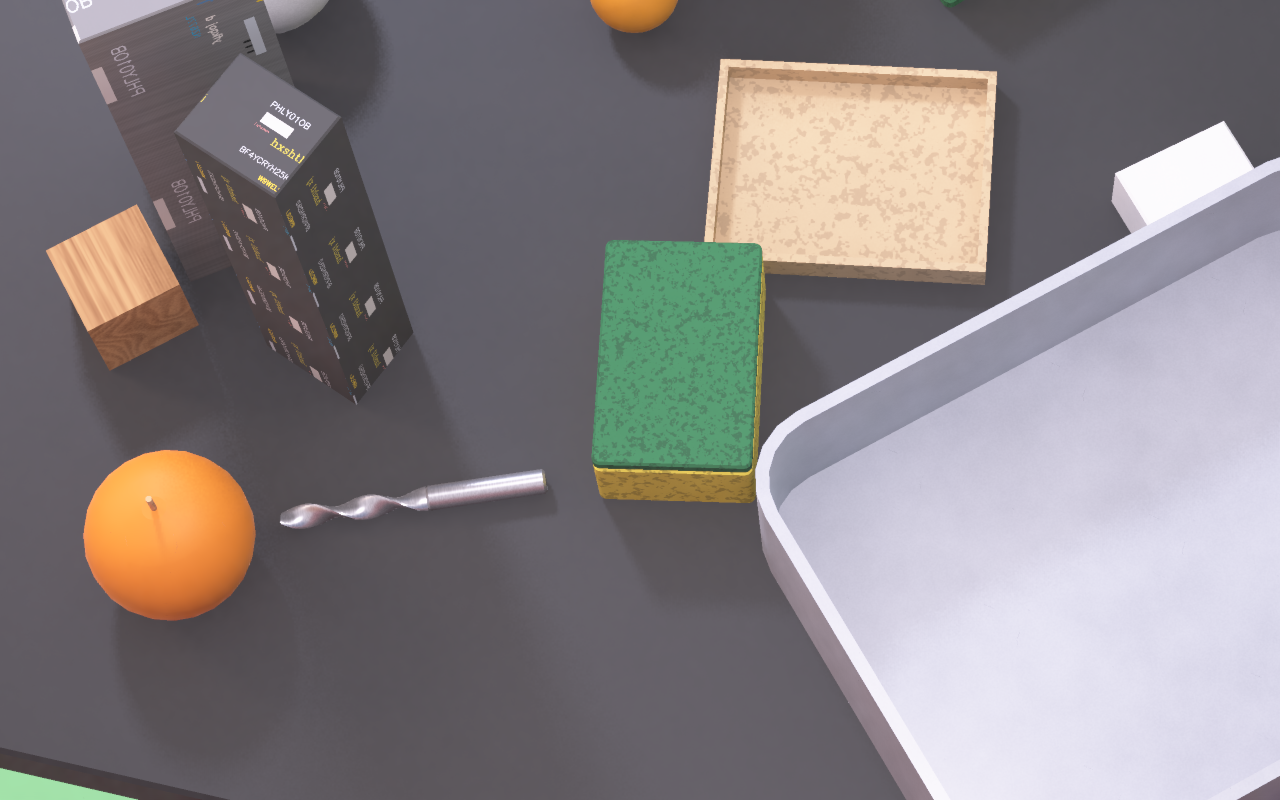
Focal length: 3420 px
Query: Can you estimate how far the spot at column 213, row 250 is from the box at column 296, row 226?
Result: Approximately 0.17 meters
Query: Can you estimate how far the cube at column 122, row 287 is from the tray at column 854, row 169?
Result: Approximately 0.30 meters
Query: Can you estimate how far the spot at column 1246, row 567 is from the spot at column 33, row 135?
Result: Approximately 0.54 meters
